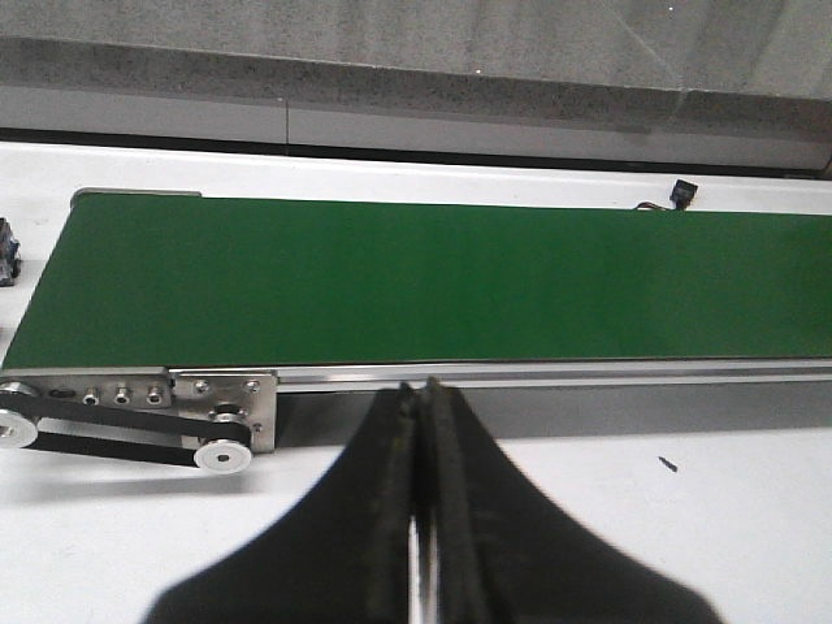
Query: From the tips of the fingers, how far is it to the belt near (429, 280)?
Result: 28.8 centimeters
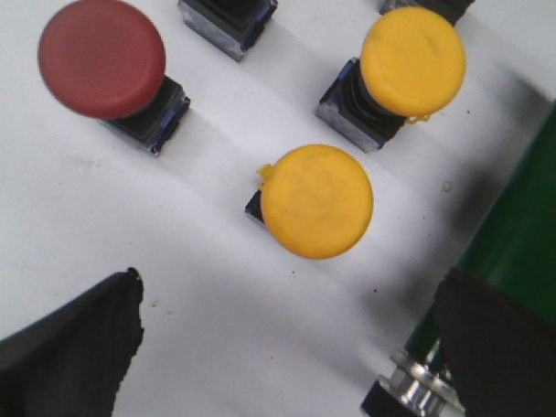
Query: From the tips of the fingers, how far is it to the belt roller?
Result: 6.7 centimeters
